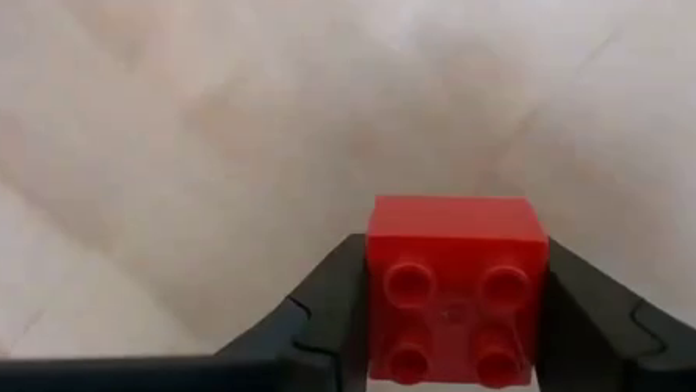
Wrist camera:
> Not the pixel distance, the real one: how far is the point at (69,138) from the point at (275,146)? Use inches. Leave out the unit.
2.3
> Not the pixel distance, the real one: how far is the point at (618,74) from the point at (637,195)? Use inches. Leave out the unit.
1.2
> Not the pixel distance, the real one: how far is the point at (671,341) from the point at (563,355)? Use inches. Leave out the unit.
0.8
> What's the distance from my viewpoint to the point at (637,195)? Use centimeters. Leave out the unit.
11.7
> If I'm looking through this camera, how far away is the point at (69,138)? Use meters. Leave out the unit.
0.146
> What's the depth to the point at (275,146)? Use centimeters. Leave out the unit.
13.4
